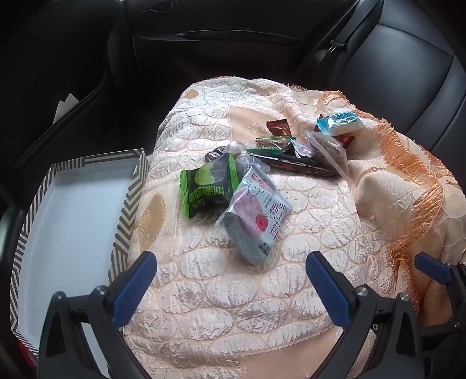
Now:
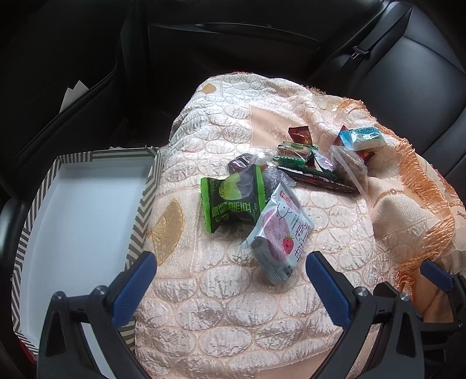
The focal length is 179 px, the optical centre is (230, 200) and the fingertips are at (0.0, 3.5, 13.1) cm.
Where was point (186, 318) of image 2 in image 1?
[167, 301]
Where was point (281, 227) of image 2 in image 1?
[253, 205]
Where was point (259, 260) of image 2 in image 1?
[234, 238]
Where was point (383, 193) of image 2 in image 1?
[364, 172]
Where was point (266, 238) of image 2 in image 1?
[236, 213]
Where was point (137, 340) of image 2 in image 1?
[125, 329]
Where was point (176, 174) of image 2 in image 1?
[160, 171]
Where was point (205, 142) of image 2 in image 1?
[186, 142]
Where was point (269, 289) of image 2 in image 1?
[248, 270]
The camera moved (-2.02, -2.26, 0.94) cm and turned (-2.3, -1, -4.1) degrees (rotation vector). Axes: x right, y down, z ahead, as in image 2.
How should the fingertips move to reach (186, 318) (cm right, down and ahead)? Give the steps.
Same point in image 1: (167, 301)
Lens distortion: too large to triangulate
Depth ≈ 12.5 cm
Right of the camera ≈ -3.7 cm
Down from the camera ≈ 10.0 cm
Offset = (right, down, depth) − fingertips = (-3.7, 10.0, 12.5) − (0.0, 3.5, 13.1) = (-3.7, 6.5, -0.6) cm
Between the fingers? no
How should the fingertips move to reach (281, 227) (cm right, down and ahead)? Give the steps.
Same point in image 1: (253, 205)
Lens distortion: too large to triangulate
Depth ≈ 14.2 cm
Right of the camera ≈ 4.2 cm
Down from the camera ≈ 2.3 cm
Offset = (right, down, depth) − fingertips = (4.2, 2.3, 14.2) − (0.0, 3.5, 13.1) = (4.2, -1.2, 1.1) cm
Between the fingers? maybe
